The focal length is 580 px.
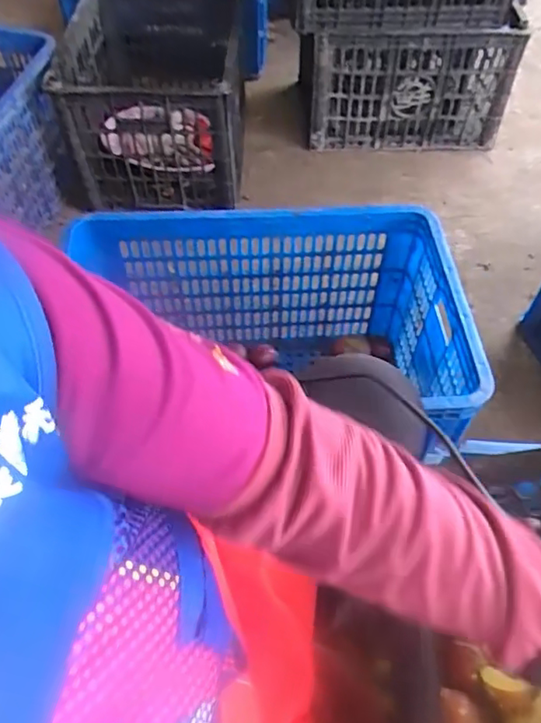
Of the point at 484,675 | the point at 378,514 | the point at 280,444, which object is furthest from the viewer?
the point at 484,675

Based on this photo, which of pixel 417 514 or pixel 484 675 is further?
pixel 484 675

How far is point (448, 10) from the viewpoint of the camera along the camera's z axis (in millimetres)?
1155

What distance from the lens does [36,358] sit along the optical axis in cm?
21.2

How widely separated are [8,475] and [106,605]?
10.2 cm

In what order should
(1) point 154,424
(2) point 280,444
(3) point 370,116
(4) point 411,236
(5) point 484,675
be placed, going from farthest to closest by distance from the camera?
(3) point 370,116
(4) point 411,236
(5) point 484,675
(2) point 280,444
(1) point 154,424

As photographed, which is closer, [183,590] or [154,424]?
[154,424]

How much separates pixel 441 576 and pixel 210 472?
0.154 m

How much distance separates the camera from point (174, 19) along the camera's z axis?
136.7 cm

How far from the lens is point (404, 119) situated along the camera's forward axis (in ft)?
4.567

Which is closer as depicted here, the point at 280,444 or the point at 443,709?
the point at 280,444

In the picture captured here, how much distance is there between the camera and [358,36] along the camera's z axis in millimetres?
1320

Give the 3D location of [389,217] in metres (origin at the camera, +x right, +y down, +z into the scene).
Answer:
(0.178, -0.213, 0.874)

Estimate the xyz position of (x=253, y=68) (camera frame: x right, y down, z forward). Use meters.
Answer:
(-0.039, -0.729, 1.508)

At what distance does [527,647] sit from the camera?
314mm

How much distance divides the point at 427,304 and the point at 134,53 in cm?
93.1

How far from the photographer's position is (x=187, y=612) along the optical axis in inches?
12.15

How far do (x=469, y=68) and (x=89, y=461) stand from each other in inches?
51.40

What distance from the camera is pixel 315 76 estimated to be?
4.232ft

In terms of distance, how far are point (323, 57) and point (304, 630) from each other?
112.2cm

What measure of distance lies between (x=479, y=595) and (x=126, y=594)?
195mm

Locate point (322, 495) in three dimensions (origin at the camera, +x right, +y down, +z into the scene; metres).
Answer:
(0.027, 0.070, 0.298)

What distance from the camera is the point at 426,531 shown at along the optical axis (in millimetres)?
323
